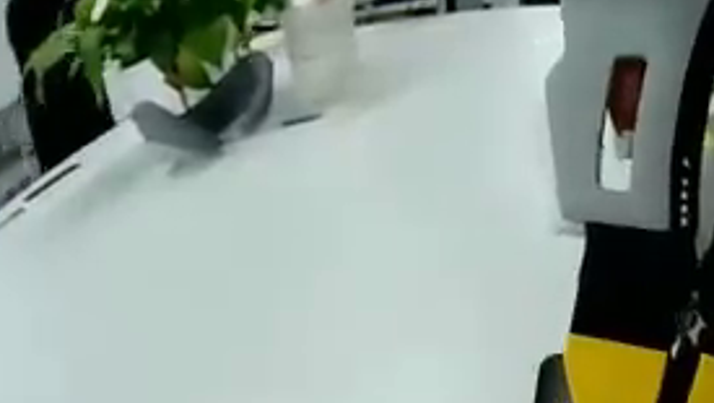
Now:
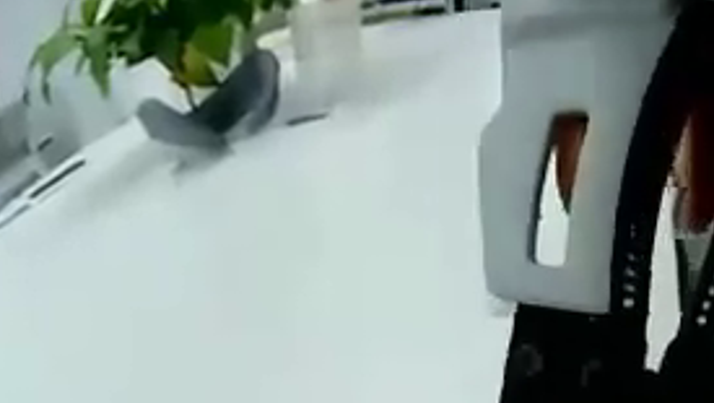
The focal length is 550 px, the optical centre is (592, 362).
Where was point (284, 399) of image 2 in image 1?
[281, 397]
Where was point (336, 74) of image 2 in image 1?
[330, 74]
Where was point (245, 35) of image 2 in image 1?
[238, 36]
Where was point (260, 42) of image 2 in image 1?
[254, 44]
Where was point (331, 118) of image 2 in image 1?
[326, 118]
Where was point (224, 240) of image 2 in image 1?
[220, 240]
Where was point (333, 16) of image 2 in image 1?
[326, 18]
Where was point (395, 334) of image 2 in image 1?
[392, 331]
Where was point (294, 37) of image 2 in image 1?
[287, 39]
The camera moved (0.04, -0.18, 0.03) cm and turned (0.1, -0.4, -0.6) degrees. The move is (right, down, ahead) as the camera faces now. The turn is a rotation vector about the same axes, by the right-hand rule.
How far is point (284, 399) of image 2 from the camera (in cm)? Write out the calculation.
Same point in image 1: (281, 397)
Lens distortion: too large to triangulate
Depth by eye ≈ 19.1 cm
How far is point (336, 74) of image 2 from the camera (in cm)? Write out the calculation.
Same point in image 1: (330, 74)
Lens distortion: too large to triangulate
Depth by eye ≈ 48.1 cm
